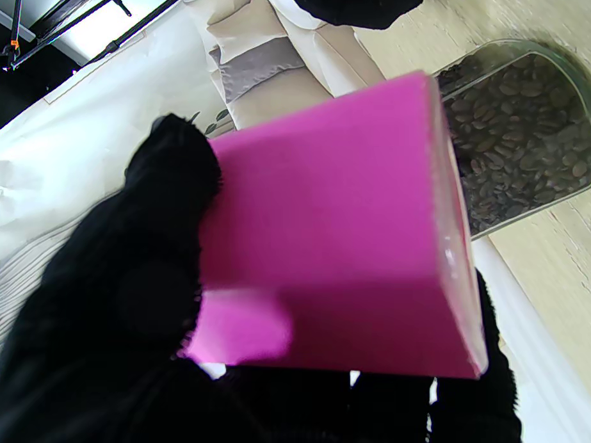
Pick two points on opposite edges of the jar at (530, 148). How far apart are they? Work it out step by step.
Physical size ≈ 10.5 cm
Edges: (505, 40), (544, 208)
Apparent size = √((544 − 505)² + (208 − 40)²) = 172 px
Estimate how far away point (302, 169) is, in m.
0.090
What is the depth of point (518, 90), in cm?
19.2
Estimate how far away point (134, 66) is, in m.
0.991
